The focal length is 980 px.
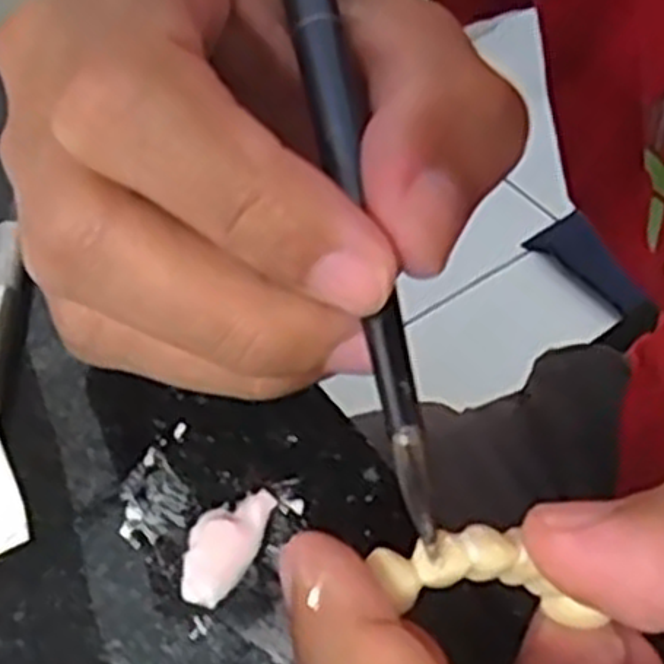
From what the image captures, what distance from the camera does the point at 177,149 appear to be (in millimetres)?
122

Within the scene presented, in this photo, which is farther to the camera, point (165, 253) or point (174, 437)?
point (174, 437)

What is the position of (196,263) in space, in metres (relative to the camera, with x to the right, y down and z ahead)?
(-0.019, -0.009, 0.134)

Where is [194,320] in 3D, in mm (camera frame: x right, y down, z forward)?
(-19, -2, 134)

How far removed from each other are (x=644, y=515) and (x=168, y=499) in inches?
3.45

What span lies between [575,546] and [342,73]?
0.268 ft

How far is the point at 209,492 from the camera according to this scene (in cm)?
17.8

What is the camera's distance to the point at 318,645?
0.115 meters

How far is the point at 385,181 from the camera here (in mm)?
138

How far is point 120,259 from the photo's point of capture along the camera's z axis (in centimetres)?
13.1

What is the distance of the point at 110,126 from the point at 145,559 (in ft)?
0.271

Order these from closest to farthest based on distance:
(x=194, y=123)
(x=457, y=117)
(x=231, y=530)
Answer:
(x=194, y=123) → (x=457, y=117) → (x=231, y=530)

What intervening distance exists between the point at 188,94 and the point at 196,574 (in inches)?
3.35

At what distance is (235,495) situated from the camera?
0.178 metres

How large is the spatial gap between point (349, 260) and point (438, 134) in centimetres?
2.5

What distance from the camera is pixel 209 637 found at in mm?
162

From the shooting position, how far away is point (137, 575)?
0.169 m

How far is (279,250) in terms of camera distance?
0.425 feet

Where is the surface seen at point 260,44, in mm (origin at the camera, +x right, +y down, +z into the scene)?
(-12, -48, 162)

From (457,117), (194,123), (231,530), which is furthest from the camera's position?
(231,530)

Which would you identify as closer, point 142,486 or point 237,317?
point 237,317

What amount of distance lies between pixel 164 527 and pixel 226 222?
0.228 feet
